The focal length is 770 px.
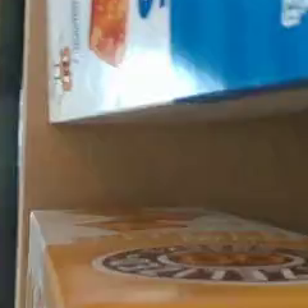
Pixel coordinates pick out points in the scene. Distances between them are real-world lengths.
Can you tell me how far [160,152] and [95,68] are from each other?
89 mm

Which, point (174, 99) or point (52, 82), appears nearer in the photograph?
point (174, 99)

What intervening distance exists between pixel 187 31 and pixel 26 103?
0.145 metres

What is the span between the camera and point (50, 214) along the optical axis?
1.044ft

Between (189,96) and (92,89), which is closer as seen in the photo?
(189,96)

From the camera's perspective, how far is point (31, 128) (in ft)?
1.086

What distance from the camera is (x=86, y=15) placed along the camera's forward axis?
279mm

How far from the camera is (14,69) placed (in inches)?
14.30

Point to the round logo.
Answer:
(235,265)

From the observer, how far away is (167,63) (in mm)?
213

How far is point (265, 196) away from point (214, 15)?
19.7 cm

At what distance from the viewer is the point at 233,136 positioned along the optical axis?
36.7cm

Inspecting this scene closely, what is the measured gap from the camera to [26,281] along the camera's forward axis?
1.066 ft

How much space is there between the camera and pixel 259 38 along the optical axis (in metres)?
0.168

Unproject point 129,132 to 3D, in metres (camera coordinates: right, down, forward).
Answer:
(-0.011, -0.010, 0.347)

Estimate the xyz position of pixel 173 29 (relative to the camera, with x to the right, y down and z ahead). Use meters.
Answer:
(0.005, -0.033, 0.209)

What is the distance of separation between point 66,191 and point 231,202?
0.081 metres
